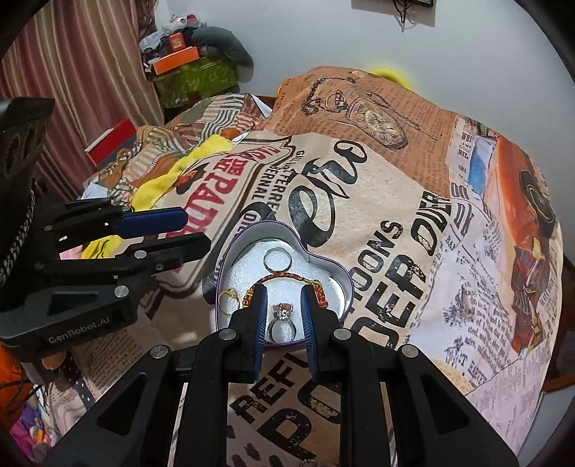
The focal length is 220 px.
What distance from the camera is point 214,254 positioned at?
198 millimetres

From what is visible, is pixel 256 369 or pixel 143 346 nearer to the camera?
pixel 256 369

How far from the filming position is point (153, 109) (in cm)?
125.8

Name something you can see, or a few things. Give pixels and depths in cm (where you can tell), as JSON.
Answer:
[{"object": "pink stone", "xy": [282, 316], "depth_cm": 14.7}, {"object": "red-gold bracelet", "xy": [283, 276]}, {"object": "small gold ring", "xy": [228, 300]}, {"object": "purple heart-shaped tin", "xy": [336, 268], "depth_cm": 16.0}, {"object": "plain silver ring", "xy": [276, 259]}, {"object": "printed newspaper-style blanket", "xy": [377, 215], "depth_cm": 19.8}]

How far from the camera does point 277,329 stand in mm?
142

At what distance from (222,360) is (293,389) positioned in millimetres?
87

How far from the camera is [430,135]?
0.370 m

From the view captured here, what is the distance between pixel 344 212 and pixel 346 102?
0.296m

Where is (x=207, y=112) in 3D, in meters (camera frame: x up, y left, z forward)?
(0.535, 0.314, 0.810)

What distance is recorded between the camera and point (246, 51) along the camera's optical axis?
1.097 metres

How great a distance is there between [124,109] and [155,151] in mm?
1046

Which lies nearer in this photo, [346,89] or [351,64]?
[346,89]

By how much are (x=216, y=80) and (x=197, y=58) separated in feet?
0.804

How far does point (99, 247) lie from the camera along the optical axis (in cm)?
42.9

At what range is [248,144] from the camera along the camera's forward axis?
36.8 centimetres

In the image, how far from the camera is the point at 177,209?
150 millimetres

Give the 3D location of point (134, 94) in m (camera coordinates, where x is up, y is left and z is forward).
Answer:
(1.032, 1.054, 1.090)

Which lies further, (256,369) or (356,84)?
(356,84)
